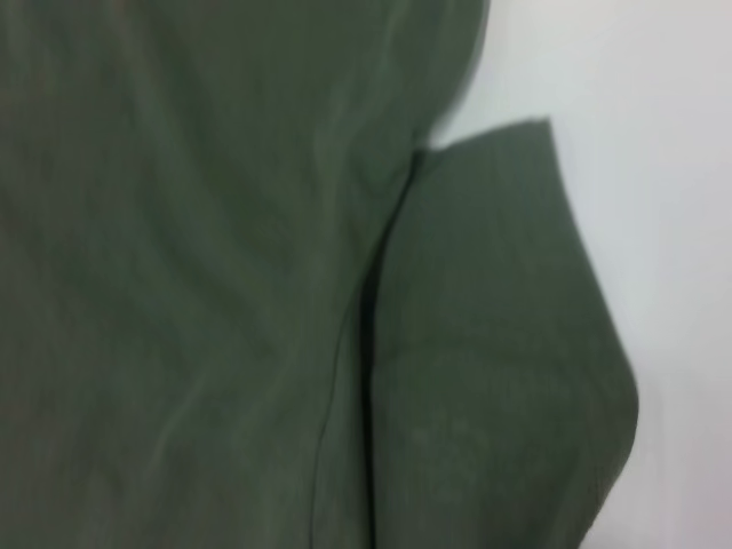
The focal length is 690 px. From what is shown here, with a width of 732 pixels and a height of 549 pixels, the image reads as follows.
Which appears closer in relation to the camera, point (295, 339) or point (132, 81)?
point (295, 339)

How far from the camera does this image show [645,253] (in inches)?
8.58

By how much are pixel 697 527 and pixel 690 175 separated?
0.106 m

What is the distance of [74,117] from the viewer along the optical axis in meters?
0.304

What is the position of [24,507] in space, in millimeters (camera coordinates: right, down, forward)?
(-125, 83, 252)

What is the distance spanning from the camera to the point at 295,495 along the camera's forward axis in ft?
0.745

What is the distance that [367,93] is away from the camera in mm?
267

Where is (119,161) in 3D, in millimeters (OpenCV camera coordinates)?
(-105, -47, 289)

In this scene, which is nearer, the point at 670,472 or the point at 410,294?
the point at 670,472

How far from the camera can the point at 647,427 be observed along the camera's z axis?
0.203 metres

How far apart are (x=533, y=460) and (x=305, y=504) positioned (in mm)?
75

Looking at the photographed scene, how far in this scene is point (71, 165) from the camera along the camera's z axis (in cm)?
29.6

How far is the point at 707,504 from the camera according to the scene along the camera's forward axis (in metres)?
0.193

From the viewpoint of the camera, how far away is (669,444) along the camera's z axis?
0.655ft

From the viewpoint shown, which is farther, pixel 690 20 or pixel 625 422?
pixel 690 20

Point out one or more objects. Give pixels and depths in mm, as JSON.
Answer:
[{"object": "sleeve", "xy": [504, 342], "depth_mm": 220}]

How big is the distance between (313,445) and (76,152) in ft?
0.546

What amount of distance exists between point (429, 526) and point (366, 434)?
0.114ft
